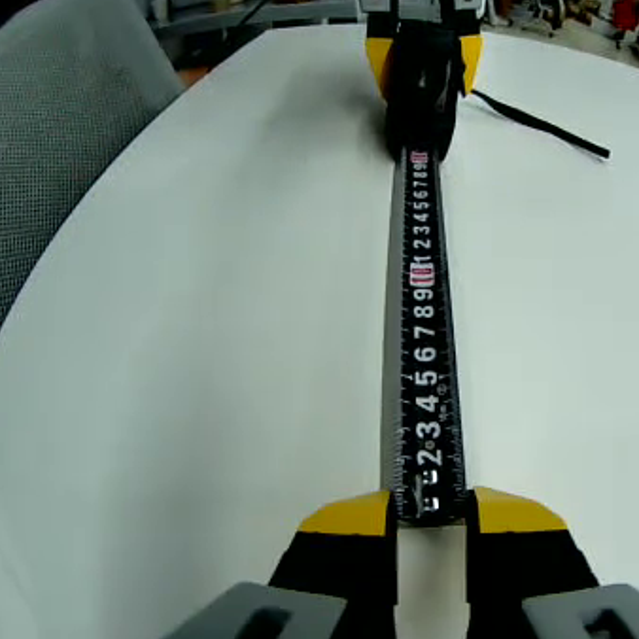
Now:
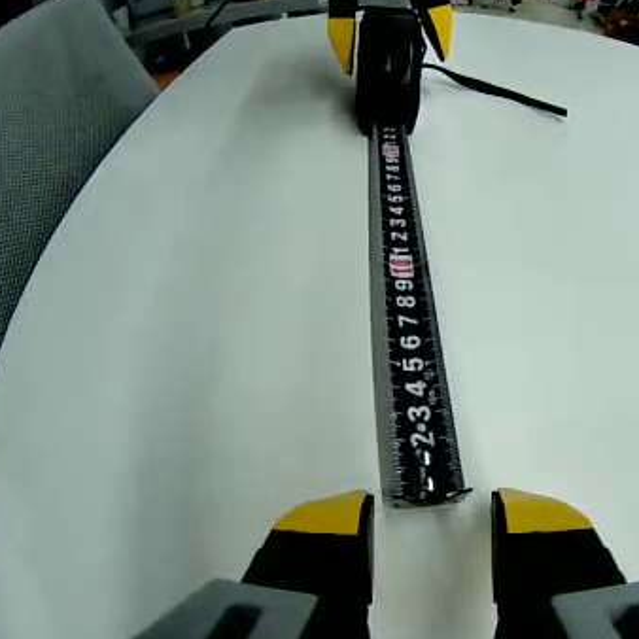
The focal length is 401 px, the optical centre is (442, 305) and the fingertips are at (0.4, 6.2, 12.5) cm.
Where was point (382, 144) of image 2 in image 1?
[411, 153]
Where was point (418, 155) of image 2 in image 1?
[449, 180]
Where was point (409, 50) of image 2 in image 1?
[446, 68]
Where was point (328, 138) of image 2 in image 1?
[355, 155]
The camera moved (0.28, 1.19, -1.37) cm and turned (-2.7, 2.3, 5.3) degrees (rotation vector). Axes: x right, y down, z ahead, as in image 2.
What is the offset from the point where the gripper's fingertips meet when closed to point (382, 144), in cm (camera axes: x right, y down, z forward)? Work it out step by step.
Same point in image 1: (411, 153)
Lens distortion: small
Corrected for the turn = (411, 153) rotated by (2.7, -2.3, -5.3) degrees = (379, 135)
Shift in y = 135 - 144 = -9 px, too small to triangulate
Depth ≈ 24.3 cm
Right of the camera ≈ -3.9 cm
Down from the camera ≈ -10.4 cm
From the fingertips = (right, down, depth) - fingertips = (-3.9, -10.4, 24.3) - (0.4, 6.2, 12.5) = (-4.3, -16.6, 11.8) cm
Would the fingertips close on that exact spot? no
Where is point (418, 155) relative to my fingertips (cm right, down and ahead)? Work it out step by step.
Same point in image 1: (449, 180)
Lens distortion: small
Corrected for the turn = (449, 180) rotated by (2.7, -2.3, -5.3) degrees = (420, 160)
Shift in y = 160 - 155 = 5 px, too small to triangulate
Depth ≈ 25.7 cm
Right of the camera ≈ -1.6 cm
Down from the camera ≈ -10.1 cm
From the fingertips = (right, down, depth) - fingertips = (-1.6, -10.1, 25.7) - (0.4, 6.2, 12.5) = (-2.0, -16.3, 13.2) cm
Would the fingertips close on that exact spot? no
